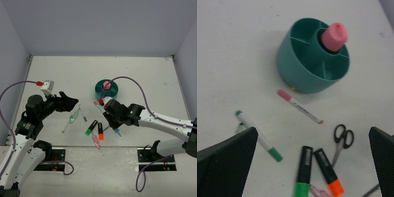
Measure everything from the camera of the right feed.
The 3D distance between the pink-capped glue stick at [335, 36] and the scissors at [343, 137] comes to 9 in.
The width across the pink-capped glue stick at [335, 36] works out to 2 in.
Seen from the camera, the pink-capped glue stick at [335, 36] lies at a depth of 13 in.
